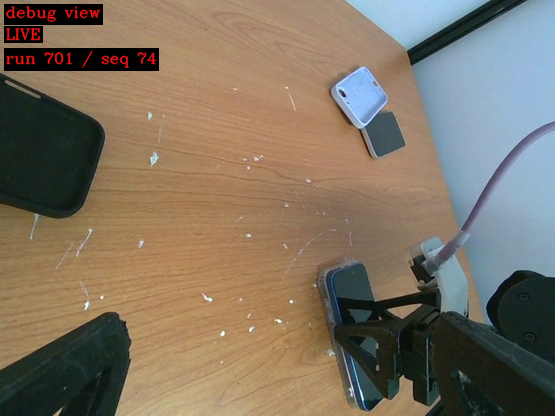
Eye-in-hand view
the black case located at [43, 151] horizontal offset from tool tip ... Left by 0.151 meters
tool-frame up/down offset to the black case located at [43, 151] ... Up by 0.015 meters
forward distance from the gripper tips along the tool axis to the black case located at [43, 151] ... 0.137 meters
